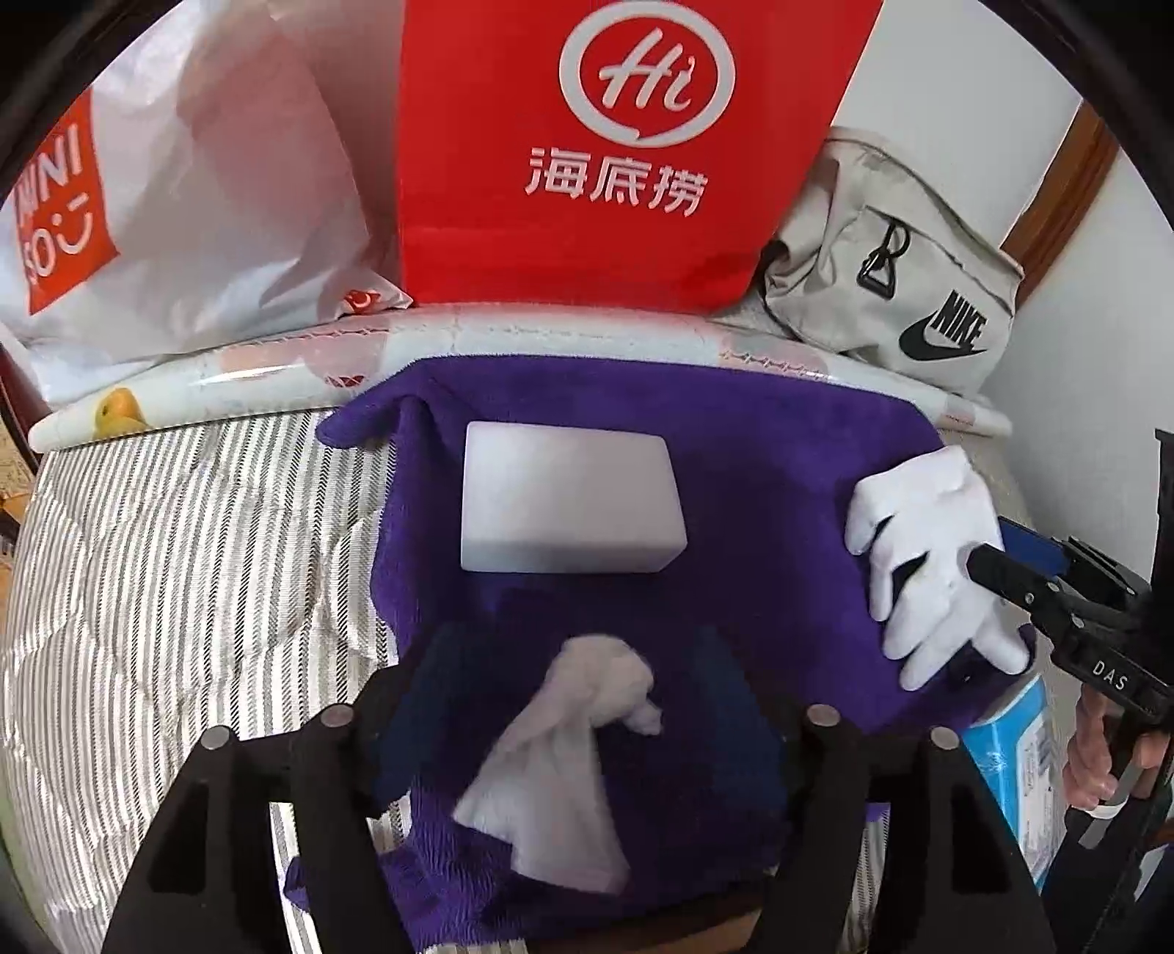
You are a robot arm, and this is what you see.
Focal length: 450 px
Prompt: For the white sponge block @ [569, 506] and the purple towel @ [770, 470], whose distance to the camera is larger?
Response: the purple towel

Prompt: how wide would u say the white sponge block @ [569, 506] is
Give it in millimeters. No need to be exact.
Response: 55 mm

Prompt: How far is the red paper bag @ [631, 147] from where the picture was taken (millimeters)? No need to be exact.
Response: 169 mm

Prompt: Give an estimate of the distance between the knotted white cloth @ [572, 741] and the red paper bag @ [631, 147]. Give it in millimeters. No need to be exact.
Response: 255 mm

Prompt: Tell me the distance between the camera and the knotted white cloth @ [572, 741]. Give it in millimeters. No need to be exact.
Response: 123 mm

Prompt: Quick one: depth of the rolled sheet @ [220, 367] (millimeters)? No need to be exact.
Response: 153 mm

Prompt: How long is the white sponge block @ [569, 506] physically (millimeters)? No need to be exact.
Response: 80 mm

